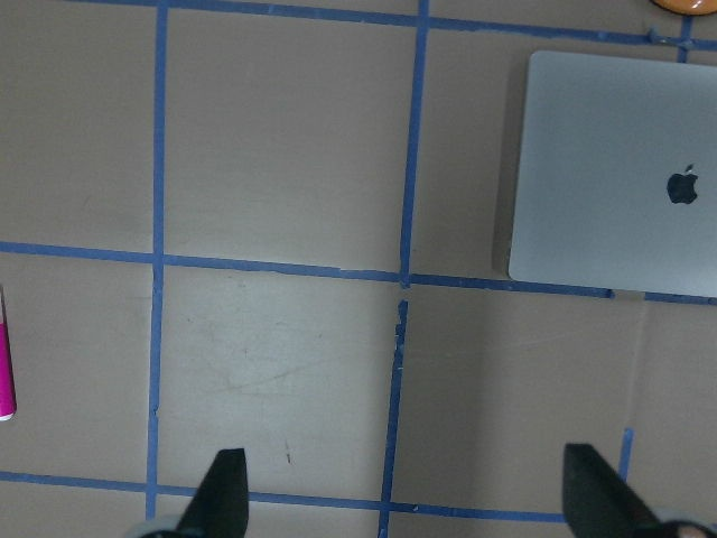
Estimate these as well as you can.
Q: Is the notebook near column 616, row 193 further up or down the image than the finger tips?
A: up
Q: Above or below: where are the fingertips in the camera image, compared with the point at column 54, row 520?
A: above
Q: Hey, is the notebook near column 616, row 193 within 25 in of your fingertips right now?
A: yes
